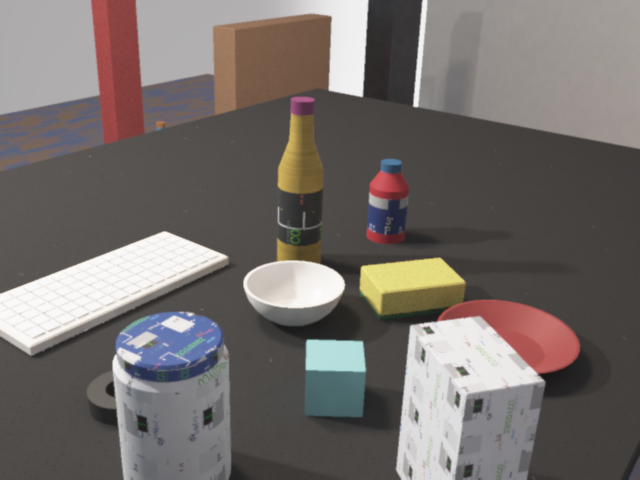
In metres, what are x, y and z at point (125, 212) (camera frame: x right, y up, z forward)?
(-0.313, 0.044, 1.157)

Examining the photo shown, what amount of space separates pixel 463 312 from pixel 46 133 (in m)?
4.47

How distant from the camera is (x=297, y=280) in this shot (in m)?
0.91

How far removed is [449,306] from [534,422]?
0.37 m

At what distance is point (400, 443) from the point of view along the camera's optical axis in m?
0.62

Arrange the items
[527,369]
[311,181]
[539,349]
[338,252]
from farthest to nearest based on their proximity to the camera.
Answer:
[338,252] > [311,181] > [539,349] > [527,369]

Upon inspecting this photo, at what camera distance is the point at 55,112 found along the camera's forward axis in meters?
5.29

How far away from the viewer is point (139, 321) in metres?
0.58

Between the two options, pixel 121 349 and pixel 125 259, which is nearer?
pixel 121 349

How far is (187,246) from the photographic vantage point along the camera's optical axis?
39.62 inches

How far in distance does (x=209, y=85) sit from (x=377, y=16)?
9.603 ft

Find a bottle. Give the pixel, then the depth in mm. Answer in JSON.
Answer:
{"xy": [388, 204], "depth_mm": 1053}

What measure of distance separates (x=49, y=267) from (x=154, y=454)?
49.6cm

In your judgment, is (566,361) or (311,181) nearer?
(566,361)

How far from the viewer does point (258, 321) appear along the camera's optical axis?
0.86 m

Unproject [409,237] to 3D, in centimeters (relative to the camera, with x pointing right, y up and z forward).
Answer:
(13.7, 0.4, 110.4)

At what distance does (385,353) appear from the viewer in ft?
2.64

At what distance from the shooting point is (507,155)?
1.52 metres
